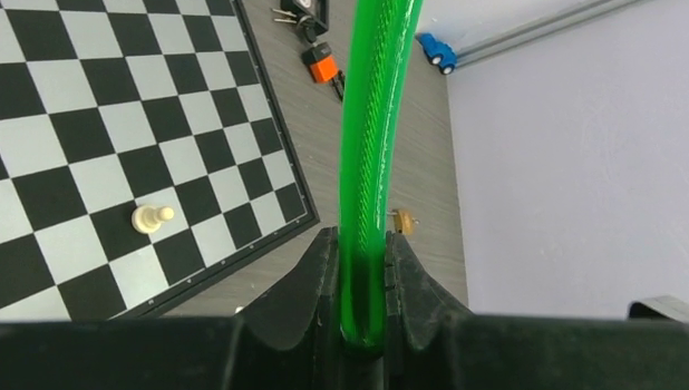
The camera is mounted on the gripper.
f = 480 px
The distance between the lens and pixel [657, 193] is 73 cm.
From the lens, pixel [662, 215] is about 72 cm away.
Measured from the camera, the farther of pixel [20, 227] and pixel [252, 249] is pixel [252, 249].
